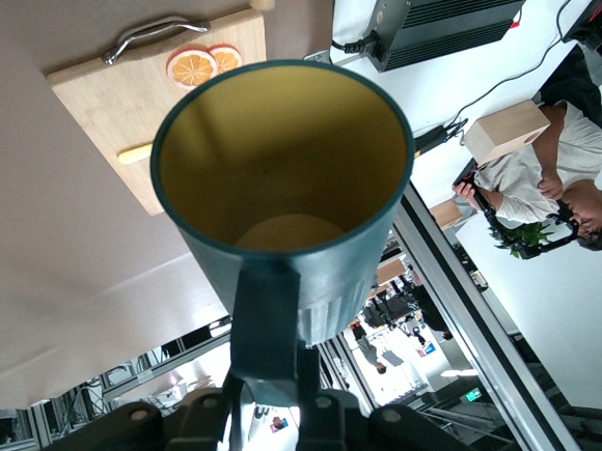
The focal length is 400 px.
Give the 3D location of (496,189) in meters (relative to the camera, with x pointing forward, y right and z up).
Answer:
(1.780, 0.868, 0.161)

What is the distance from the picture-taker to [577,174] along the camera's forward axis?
1.690 metres

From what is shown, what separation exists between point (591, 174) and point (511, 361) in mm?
1665

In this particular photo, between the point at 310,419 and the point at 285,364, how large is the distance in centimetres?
1.8

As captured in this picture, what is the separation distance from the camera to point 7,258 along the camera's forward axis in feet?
2.115

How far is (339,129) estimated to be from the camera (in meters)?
0.157

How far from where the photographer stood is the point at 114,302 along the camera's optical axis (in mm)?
1005

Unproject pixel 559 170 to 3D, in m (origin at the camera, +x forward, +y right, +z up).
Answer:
(1.685, 1.091, 0.232)

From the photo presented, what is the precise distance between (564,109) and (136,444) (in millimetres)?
1972

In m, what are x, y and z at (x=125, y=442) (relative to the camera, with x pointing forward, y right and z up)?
(0.099, -0.044, -0.055)

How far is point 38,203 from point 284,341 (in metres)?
0.595

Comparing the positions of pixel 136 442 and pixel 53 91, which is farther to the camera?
pixel 53 91

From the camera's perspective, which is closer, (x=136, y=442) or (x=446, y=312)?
(x=136, y=442)

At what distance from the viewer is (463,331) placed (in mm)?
449

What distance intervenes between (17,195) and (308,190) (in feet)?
1.698

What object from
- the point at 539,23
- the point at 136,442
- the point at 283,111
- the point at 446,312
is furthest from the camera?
the point at 539,23

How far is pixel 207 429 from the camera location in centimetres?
10.1

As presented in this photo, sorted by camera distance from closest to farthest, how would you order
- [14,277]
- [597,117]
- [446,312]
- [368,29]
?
[446,312] → [368,29] → [14,277] → [597,117]

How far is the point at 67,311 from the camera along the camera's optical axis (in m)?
0.925

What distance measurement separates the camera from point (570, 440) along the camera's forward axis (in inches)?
15.86

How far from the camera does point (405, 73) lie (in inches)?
28.85

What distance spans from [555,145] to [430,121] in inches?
38.91

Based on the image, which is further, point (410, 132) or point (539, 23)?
point (539, 23)
